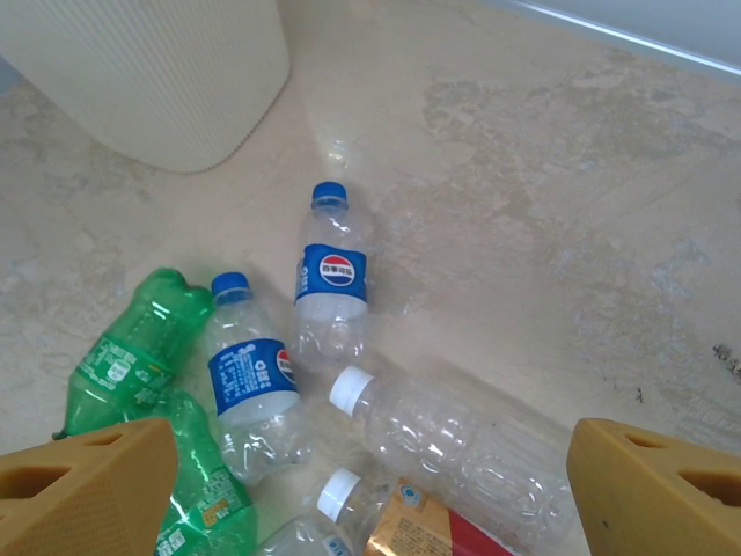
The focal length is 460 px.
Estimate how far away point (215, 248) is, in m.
0.422
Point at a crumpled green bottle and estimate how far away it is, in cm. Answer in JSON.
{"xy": [127, 353], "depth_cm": 32.3}
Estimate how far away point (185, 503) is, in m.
0.280
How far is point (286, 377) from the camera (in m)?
0.322
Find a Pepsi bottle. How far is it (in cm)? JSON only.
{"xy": [332, 278], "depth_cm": 33.4}
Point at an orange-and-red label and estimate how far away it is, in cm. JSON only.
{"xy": [405, 527], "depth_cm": 26.1}
